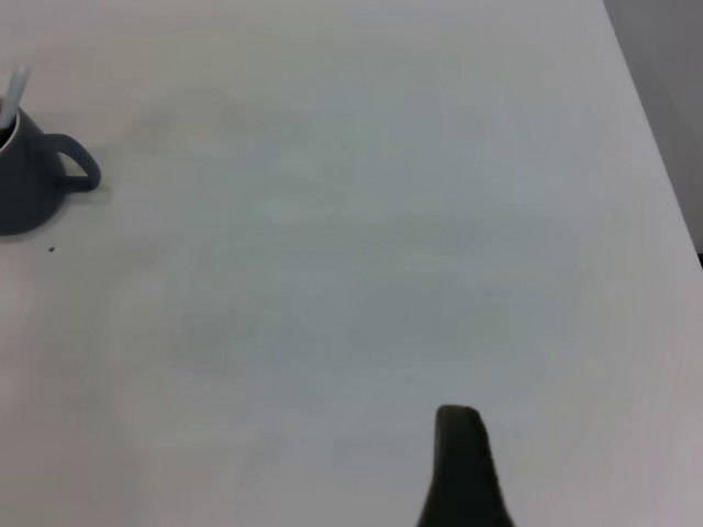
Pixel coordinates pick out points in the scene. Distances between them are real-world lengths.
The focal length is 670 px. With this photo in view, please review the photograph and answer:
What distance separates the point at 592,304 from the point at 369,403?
197 millimetres

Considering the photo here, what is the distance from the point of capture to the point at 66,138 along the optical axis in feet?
1.768

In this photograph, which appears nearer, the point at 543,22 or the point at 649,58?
the point at 543,22

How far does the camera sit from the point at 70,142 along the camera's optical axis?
21.29 inches

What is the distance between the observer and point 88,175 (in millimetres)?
565

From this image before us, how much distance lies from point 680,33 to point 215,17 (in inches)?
20.70

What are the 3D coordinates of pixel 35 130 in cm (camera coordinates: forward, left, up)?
(53.7, 24.6, 11.1)

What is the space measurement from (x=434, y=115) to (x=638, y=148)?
188 millimetres

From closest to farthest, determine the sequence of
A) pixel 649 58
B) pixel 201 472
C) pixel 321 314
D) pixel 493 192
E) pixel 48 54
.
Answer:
pixel 201 472, pixel 321 314, pixel 493 192, pixel 48 54, pixel 649 58

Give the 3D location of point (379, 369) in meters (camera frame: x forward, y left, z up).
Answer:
(0.505, -0.026, -0.076)

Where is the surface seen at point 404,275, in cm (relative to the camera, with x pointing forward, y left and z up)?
(54.7, -4.9, -0.5)

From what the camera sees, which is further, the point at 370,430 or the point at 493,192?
the point at 493,192

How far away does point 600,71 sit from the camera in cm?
66.3

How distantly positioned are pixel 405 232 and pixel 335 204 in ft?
0.218

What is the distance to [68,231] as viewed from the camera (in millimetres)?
566

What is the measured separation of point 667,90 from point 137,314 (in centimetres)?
68.8

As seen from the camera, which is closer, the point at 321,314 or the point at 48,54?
the point at 321,314

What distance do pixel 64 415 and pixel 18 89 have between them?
25.3cm

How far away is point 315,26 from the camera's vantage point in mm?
692

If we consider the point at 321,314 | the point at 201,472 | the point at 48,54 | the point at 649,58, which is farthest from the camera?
the point at 649,58

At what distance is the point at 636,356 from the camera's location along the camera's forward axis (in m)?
0.513

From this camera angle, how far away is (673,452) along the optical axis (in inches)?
18.77

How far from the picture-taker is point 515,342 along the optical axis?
51.8 cm
